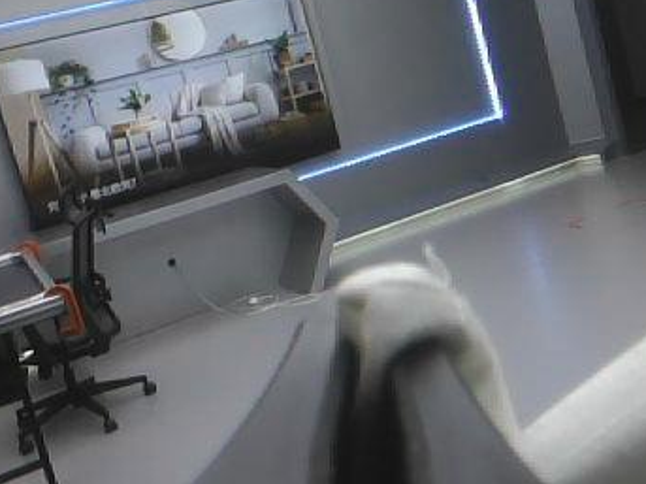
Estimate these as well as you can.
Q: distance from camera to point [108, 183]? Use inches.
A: Approx. 213.8 in
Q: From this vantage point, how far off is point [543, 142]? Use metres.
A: Approx. 6.724 m
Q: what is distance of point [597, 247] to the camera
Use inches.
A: Approx. 199.5 in
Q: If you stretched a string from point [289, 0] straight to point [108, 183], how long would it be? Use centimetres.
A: Approx. 161.0 cm
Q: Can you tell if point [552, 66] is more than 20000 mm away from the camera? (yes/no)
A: No
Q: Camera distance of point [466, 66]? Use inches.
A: Approx. 252.9 in
